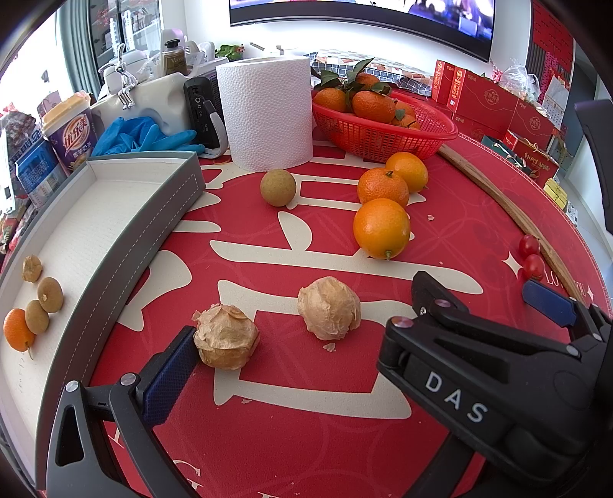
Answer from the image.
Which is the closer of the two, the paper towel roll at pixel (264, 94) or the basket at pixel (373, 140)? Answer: the paper towel roll
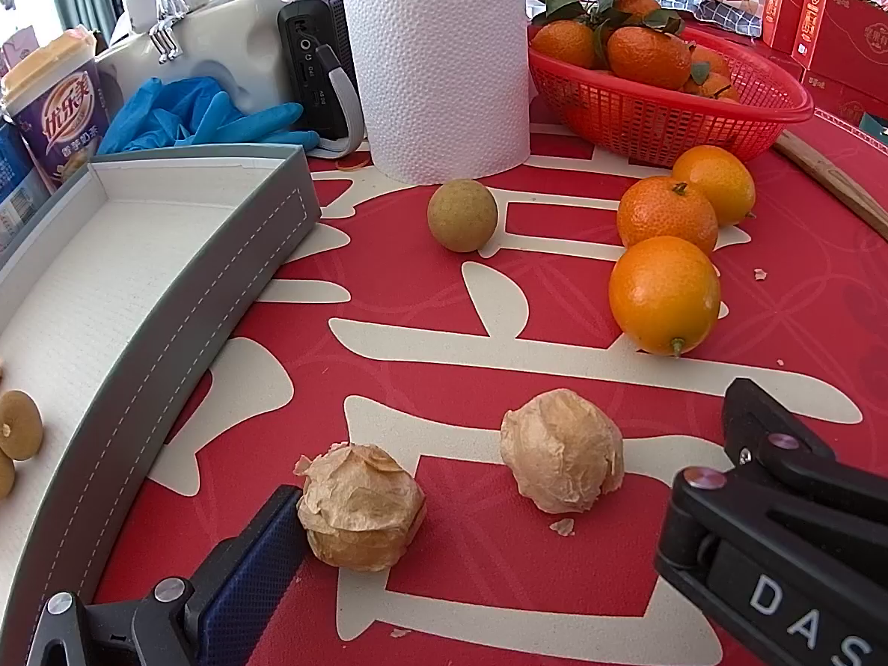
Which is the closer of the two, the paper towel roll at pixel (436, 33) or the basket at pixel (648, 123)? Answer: the paper towel roll
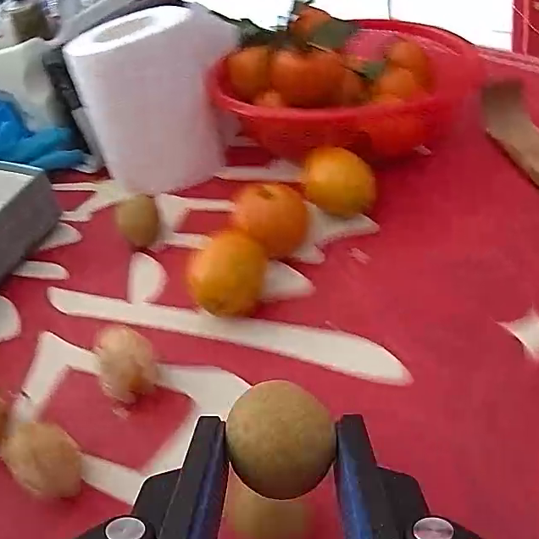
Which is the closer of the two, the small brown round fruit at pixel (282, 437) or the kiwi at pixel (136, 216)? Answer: the small brown round fruit
